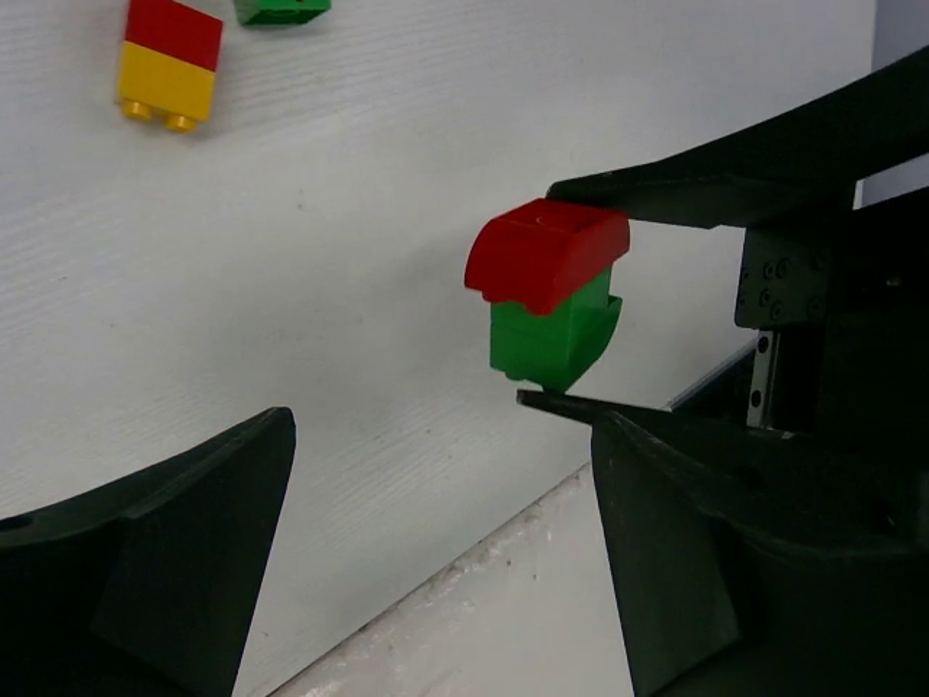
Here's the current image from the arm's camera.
In gripper-forward terms, how far away is the green lego at pixel x=549, y=349 from the tips in millimeters? Roughly is fine. -> The forward offset of the green lego at pixel x=549, y=349 from the gripper's fingertips along the gripper's axis is 46 mm.
Camera view: the green lego at pixel x=549, y=349 left or right of the gripper? -> With the gripper as reference, the green lego at pixel x=549, y=349 sits to the right.
Estimate how far from the lens the red curved lego at pixel x=546, y=247 is. (Unit: millimeters) Roughly is fine. -> As far as I can tell, the red curved lego at pixel x=546, y=247 is 175 mm from the camera.
lateral offset of the red curved lego at pixel x=546, y=247 from the gripper fingers in millimeters? Roughly is fine. -> The arm's lateral step to align the jaws with the red curved lego at pixel x=546, y=247 is 32 mm to the right.
